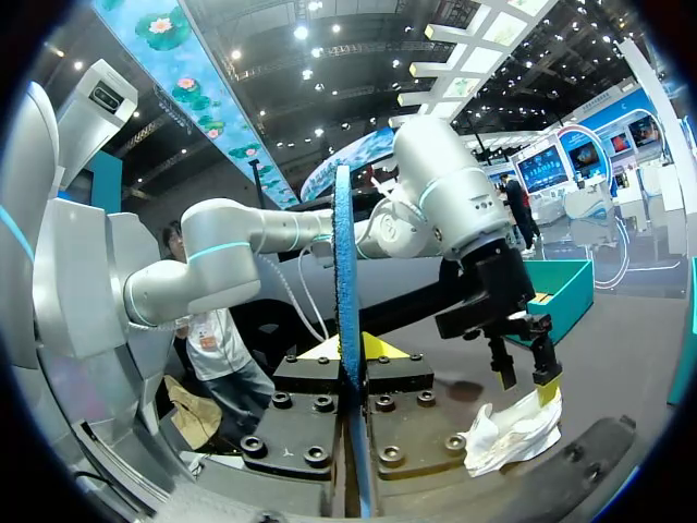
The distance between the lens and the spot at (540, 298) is 635 mm.
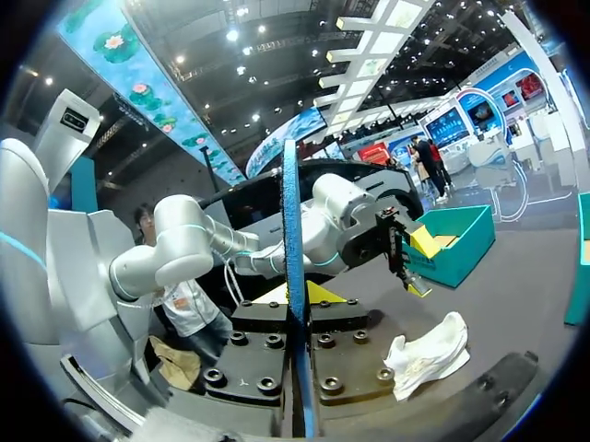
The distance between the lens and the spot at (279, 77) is 5252 mm.
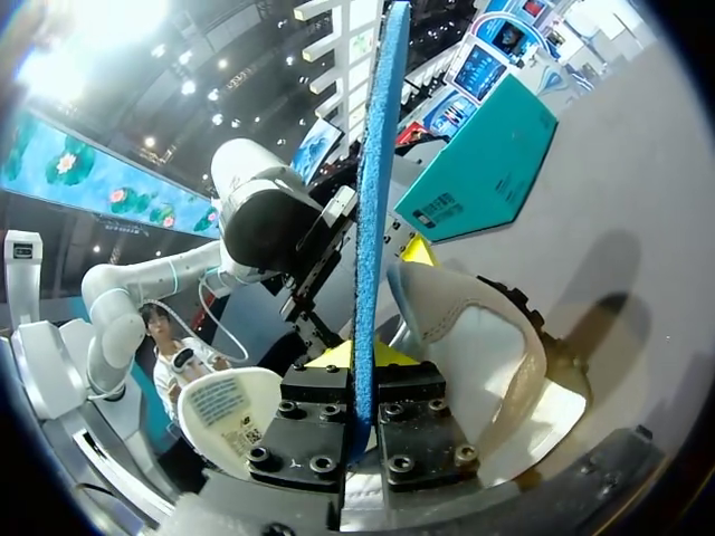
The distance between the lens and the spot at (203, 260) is 570 mm.
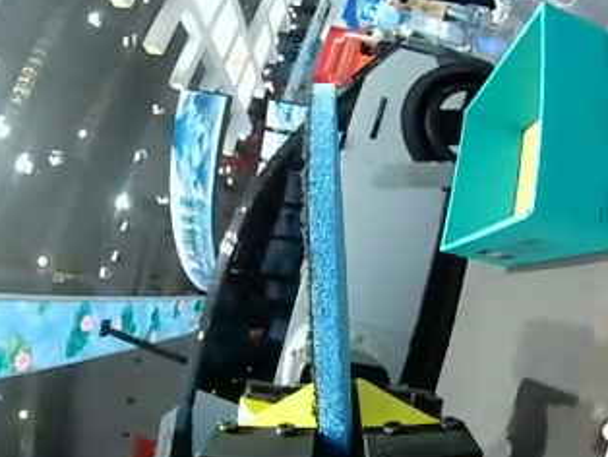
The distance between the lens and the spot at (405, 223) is 2706 mm.
